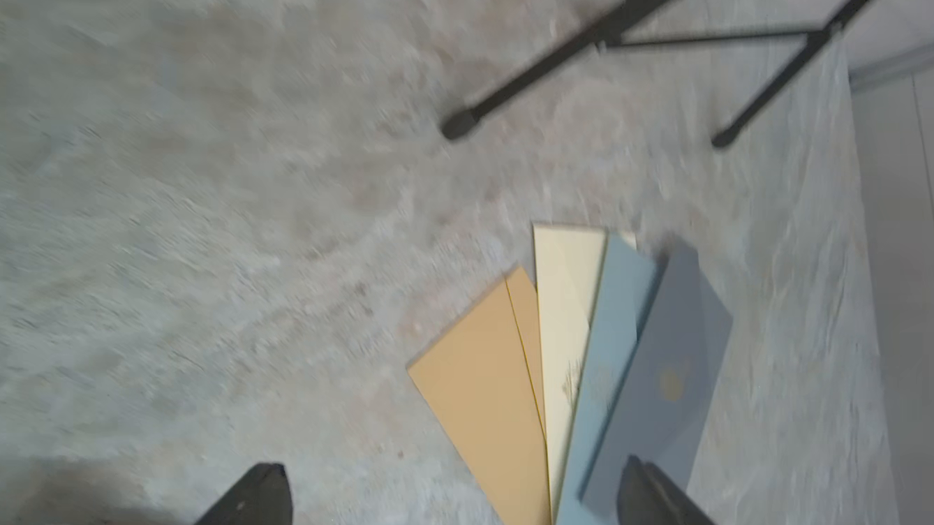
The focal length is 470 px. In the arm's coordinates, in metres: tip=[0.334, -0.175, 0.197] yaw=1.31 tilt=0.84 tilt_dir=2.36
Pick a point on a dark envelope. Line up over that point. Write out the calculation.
Dark envelope: at (664, 400)
Where the gripper would land: (292, 391)
Error right in the picture ≈ 0.282 m
Error up in the picture ≈ -0.021 m
Picture right, in the arm's axes = (cos(yaw), sin(yaw)) = (cos(1.31), sin(1.31)) = (0.258, 0.966)
Picture up, in the arm's axes = (-sin(yaw), cos(yaw)) = (-0.966, 0.258)
Move = error right × picture right + error up × picture up = 0.282 × (0.258, 0.966) + (-0.021) × (-0.966, 0.258) = (0.093, 0.267) m
Goal = tip + move = (0.334, -0.175) + (0.093, 0.267) = (0.427, 0.092) m
Distance to move = √(0.093² + 0.267²) = 0.283 m
Lined up before moving (within 0.02 m)? 0.283 ≥ 0.02, so no
